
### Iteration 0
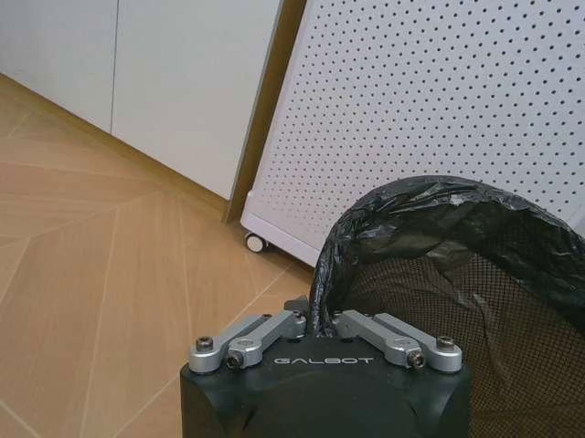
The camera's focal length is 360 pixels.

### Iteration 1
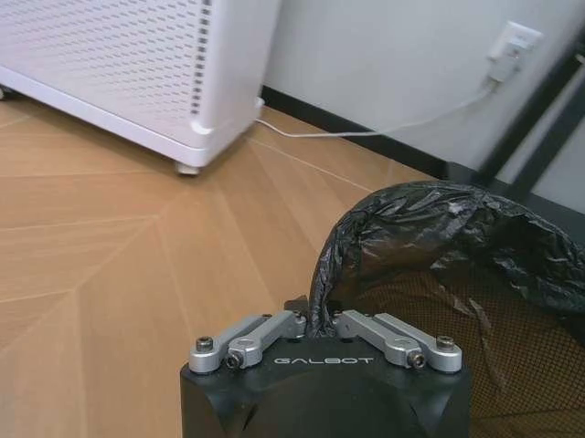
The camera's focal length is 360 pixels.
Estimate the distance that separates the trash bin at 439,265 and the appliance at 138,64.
60.3cm

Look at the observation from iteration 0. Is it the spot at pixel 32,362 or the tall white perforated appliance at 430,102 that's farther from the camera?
the tall white perforated appliance at 430,102

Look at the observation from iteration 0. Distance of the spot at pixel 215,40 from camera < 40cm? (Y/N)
N

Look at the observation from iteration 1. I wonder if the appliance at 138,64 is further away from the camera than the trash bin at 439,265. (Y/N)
Y

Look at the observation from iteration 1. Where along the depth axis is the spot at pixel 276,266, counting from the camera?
65.5cm

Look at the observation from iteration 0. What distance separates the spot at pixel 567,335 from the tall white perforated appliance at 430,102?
42.1cm

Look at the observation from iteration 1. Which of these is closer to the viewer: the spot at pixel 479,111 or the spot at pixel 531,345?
the spot at pixel 531,345

